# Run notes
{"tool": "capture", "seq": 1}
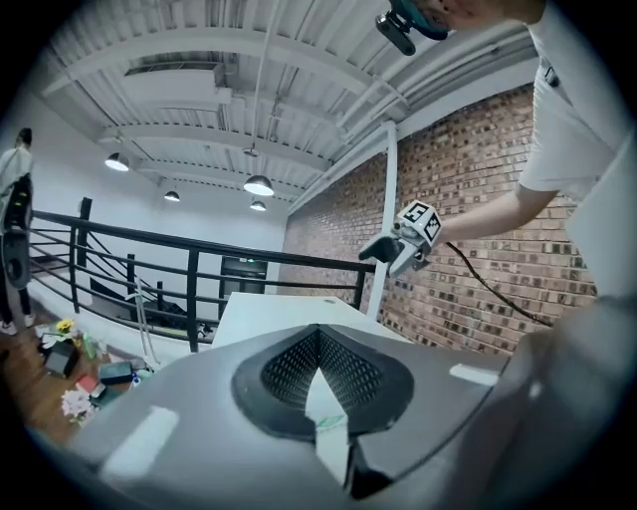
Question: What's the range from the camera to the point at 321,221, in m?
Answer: The point at 321,221 is at a depth of 3.02 meters.

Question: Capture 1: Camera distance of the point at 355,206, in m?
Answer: The point at 355,206 sits 2.03 meters from the camera.

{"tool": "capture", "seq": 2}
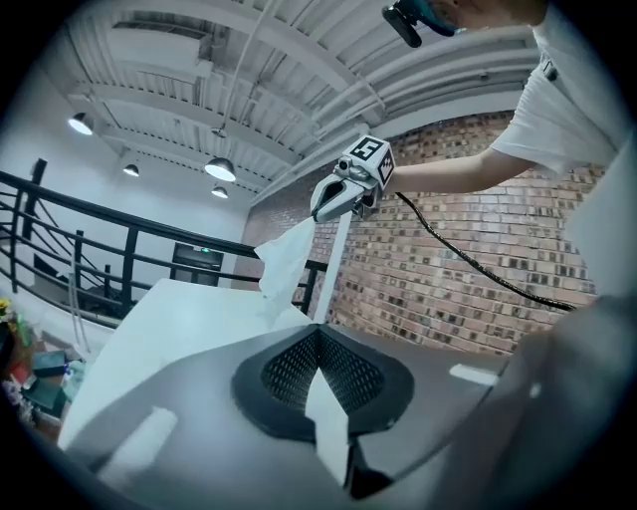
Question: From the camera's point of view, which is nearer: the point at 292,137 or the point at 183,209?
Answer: Of the point at 292,137 and the point at 183,209, the camera is closer to the point at 292,137.

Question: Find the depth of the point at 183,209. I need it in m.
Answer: From the viewpoint of this photo, the point at 183,209 is 3.88 meters away.

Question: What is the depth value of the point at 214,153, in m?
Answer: Looking through the camera, the point at 214,153 is about 3.22 meters away.

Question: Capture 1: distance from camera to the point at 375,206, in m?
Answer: As far as I can tell, the point at 375,206 is 1.65 meters from the camera.

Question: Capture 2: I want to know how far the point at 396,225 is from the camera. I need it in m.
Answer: The camera is separated from the point at 396,225 by 1.07 meters.

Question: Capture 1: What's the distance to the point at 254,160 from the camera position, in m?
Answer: Measured from the camera, the point at 254,160 is 3.32 meters away.

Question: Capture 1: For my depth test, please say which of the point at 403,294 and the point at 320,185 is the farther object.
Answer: Between the point at 403,294 and the point at 320,185, the one lying at greater depth is the point at 320,185.

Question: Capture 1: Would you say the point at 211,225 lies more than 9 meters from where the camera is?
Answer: no

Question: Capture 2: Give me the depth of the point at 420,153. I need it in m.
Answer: The point at 420,153 appears at a camera distance of 0.98 meters.

